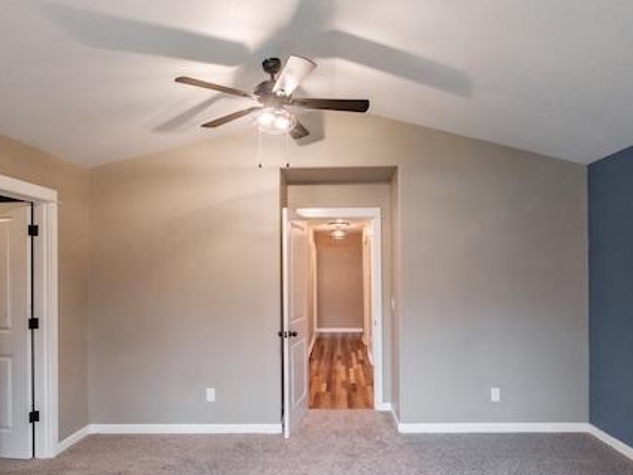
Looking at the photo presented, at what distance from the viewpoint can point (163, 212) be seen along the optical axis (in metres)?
3.72

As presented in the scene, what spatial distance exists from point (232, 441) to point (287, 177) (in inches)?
95.5

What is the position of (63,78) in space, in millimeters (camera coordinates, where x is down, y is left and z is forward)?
(-884, 1416, 2399)

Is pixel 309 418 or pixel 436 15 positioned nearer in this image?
pixel 436 15

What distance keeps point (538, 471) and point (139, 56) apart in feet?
12.0

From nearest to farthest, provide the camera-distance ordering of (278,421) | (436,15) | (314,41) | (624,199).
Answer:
1. (436,15)
2. (314,41)
3. (624,199)
4. (278,421)

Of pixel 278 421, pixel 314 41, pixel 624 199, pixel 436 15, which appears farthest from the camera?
pixel 278 421

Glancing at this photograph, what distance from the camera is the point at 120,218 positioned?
12.3 ft

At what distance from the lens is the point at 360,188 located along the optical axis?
13.5 feet

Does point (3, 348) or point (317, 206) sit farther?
point (317, 206)

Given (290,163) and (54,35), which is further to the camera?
(290,163)

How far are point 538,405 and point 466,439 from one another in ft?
2.42

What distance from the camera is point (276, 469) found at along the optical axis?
2763 mm

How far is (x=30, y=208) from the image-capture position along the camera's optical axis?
3.25 metres

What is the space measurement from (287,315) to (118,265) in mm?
1615

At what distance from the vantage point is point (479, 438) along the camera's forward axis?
318cm

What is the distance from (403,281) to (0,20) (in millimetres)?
3005

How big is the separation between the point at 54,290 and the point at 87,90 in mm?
1630

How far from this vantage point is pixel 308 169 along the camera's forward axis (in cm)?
367

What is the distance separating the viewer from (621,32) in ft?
5.99

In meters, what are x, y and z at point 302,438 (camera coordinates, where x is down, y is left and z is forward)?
(1.73, 0.11, 3.30)

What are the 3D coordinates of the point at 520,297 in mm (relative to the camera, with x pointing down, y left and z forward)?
(545, -1819, 3386)

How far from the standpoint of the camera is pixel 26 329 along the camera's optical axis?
3152mm
